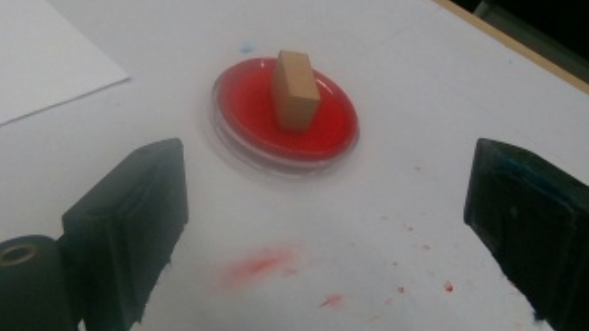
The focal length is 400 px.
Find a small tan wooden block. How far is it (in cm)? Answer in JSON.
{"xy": [295, 84], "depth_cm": 18.1}
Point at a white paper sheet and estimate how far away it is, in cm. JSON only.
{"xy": [6, 62], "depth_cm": 18.7}
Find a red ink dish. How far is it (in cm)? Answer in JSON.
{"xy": [284, 151], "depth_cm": 18.3}
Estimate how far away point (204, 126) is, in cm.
19.8
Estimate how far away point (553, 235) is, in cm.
7.2
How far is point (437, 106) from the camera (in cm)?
28.2
